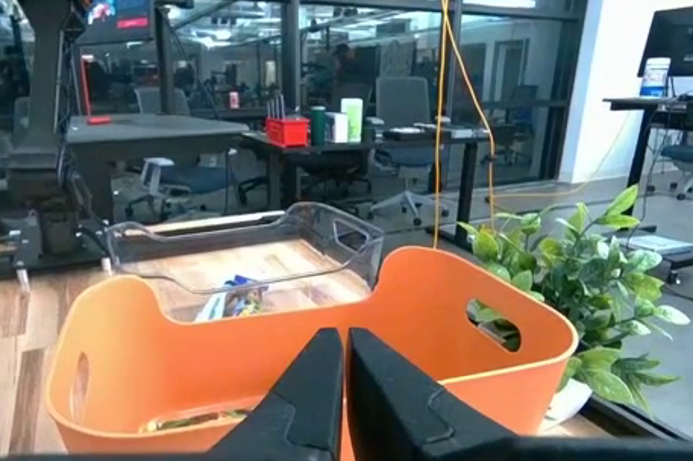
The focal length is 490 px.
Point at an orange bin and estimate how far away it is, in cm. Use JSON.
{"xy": [146, 367], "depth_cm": 36.4}
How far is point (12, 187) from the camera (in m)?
0.64
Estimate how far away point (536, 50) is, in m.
4.57
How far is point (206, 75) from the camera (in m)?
3.73
